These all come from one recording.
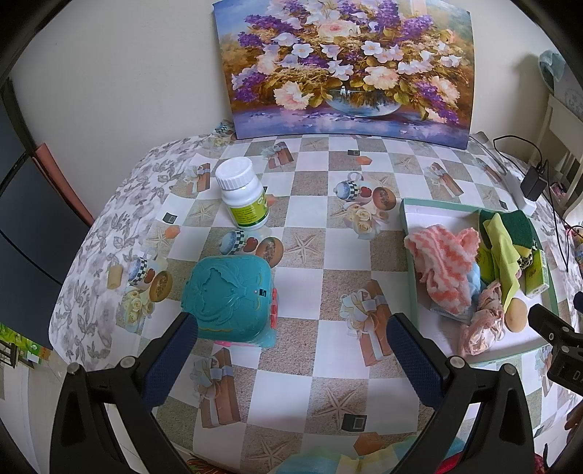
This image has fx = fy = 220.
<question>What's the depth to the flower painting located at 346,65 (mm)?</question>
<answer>Looking through the camera, the flower painting located at 346,65 is about 343 mm away.</answer>
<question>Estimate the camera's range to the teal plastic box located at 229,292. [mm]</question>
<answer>From where the picture was taken, the teal plastic box located at 229,292 is about 186 mm away.</answer>
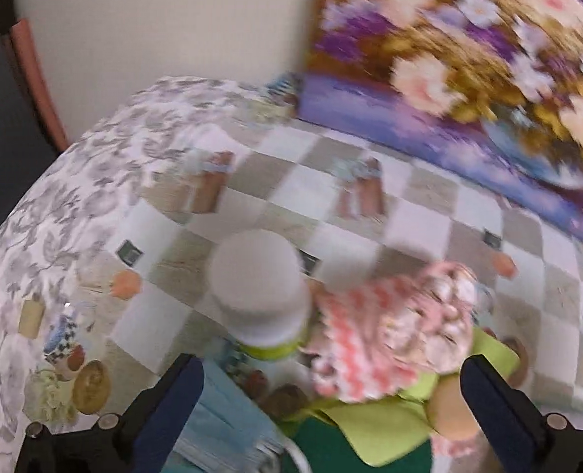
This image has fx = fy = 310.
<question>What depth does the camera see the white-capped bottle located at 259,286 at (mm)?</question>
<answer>The photo places the white-capped bottle located at 259,286 at a depth of 150 mm.</answer>
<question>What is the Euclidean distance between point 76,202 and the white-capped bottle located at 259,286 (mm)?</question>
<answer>A straight line from point 76,202 to the white-capped bottle located at 259,286 would be 361 mm long.</answer>
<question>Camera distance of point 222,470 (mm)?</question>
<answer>Looking through the camera, point 222,470 is about 146 mm away.</answer>
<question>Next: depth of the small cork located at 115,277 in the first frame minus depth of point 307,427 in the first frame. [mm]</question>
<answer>Subtracting the depth of point 307,427 in the first frame from that of the small cork located at 115,277 in the first frame gives 131 mm.</answer>
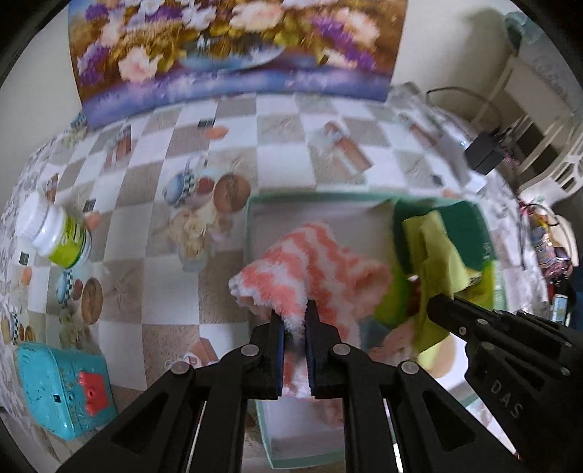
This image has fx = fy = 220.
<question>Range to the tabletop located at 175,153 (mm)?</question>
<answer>The tabletop located at 175,153 appears at a camera distance of 244 mm.</answer>
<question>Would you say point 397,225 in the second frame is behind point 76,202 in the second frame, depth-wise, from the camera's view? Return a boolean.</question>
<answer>false</answer>
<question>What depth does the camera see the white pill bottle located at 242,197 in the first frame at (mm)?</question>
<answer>The depth of the white pill bottle located at 242,197 in the first frame is 279 mm.</answer>
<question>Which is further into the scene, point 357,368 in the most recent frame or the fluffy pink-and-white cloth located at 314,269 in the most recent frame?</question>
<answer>When point 357,368 in the most recent frame and the fluffy pink-and-white cloth located at 314,269 in the most recent frame are compared by camera distance, the farther is the fluffy pink-and-white cloth located at 314,269 in the most recent frame.</answer>
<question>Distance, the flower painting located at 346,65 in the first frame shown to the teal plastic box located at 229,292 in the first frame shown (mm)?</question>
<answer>Measured point to point, the flower painting located at 346,65 in the first frame shown and the teal plastic box located at 229,292 in the first frame shown are 490 mm apart.</answer>
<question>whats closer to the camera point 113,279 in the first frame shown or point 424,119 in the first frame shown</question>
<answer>Of the two, point 113,279 in the first frame shown and point 424,119 in the first frame shown, the one nearest the camera is point 113,279 in the first frame shown.</answer>
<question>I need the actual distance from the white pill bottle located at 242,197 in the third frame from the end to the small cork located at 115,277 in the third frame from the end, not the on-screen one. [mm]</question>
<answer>The Euclidean distance from the white pill bottle located at 242,197 in the third frame from the end to the small cork located at 115,277 in the third frame from the end measures 287 mm.</answer>
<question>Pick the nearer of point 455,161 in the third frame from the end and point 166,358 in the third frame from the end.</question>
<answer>Weighing point 455,161 in the third frame from the end against point 166,358 in the third frame from the end for camera distance, the nearer is point 166,358 in the third frame from the end.</answer>
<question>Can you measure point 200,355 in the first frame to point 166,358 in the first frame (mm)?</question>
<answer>The straight-line distance between point 200,355 in the first frame and point 166,358 in the first frame is 199 mm.</answer>
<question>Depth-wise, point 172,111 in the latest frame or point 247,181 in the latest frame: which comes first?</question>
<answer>Of point 172,111 in the latest frame and point 247,181 in the latest frame, the camera is closer to point 247,181 in the latest frame.</answer>
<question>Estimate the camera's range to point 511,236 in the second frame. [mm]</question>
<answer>The depth of point 511,236 in the second frame is 280 mm.</answer>
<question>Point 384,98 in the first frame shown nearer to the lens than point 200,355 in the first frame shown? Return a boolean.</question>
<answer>false</answer>
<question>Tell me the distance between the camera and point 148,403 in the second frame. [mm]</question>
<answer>From where the picture was taken, point 148,403 in the second frame is about 73 mm away.</answer>
